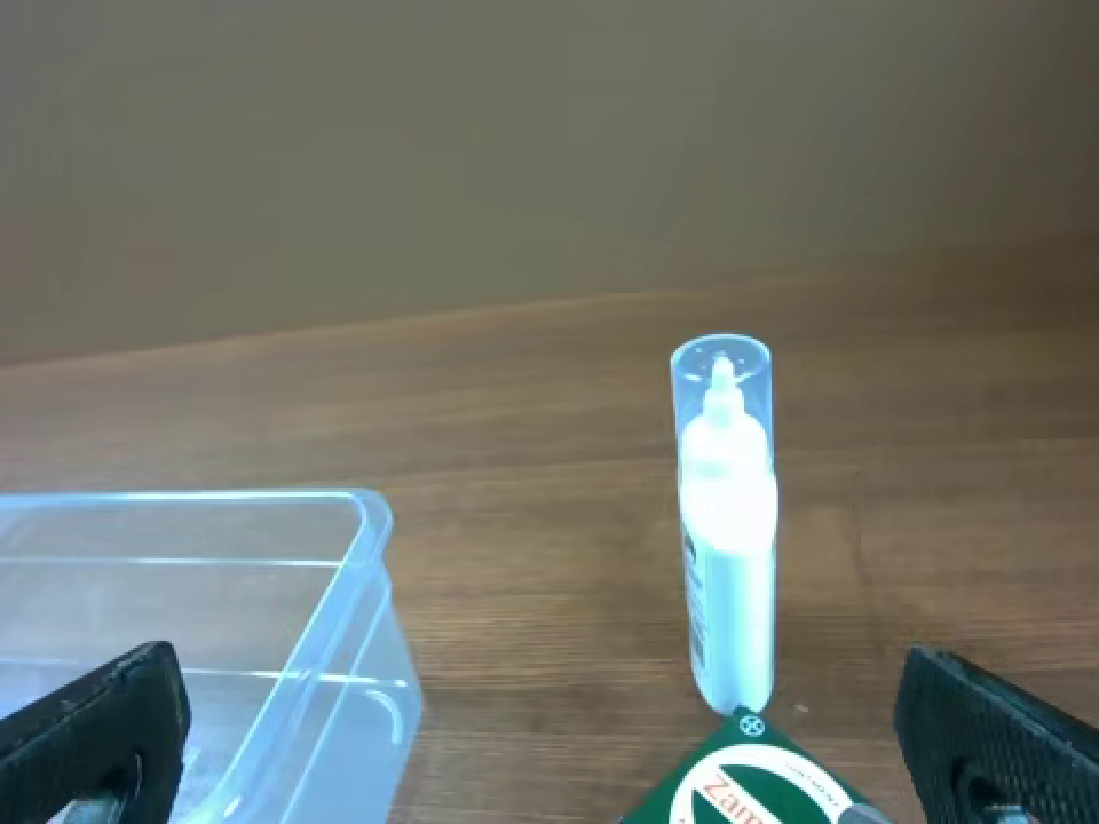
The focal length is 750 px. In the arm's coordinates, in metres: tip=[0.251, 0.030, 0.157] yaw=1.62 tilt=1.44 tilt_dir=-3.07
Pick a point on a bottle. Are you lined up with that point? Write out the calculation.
Bottle: pixel (733, 504)
Spot straight below the gripper: below the image
Error right in the image ≈ 0.039 m
Error up in the image ≈ 0.106 m
Image right, in the arm's axes = (cos(yaw), sin(yaw)) = (cos(1.62), sin(1.62)) = (-0.049, 0.999)
Image up, in the arm's axes = (-sin(yaw), cos(yaw)) = (-0.999, -0.049)
Move = error right × image right + error up × image up = 0.039 × (-0.049, 0.999) + 0.106 × (-0.999, -0.049) = (-0.108, 0.034) m
Goal = tip + move = (0.251, 0.030) + (-0.108, 0.034) = (0.143, 0.064) m
Length of the move = √((-0.108)² + 0.034²) = 0.113 m
Lined up (within 0.02 m)? 0.113 ≥ 0.02, so no
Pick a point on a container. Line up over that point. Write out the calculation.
Container: pixel (46, 580)
Spot straight below the gripper: below the image
Error right in the image ≈ -0.242 m
Error up in the image ≈ 0.163 m
Image right, in the arm's axes = (cos(yaw), sin(yaw)) = (cos(1.62), sin(1.62)) = (-0.049, 0.999)
Image up, in the arm's axes = (-sin(yaw), cos(yaw)) = (-0.999, -0.049)
Move = error right × image right + error up × image up = -0.242 × (-0.049, 0.999) + 0.163 × (-0.999, -0.049) = (-0.151, -0.250) m
Goal = tip + move = (0.251, 0.030) + (-0.151, -0.250) = (0.100, -0.220) m
Length of the move = √((-0.151)² + (-0.250)²) = 0.292 m
Lined up already (within 0.02 m)? 0.292 ≥ 0.02, so no
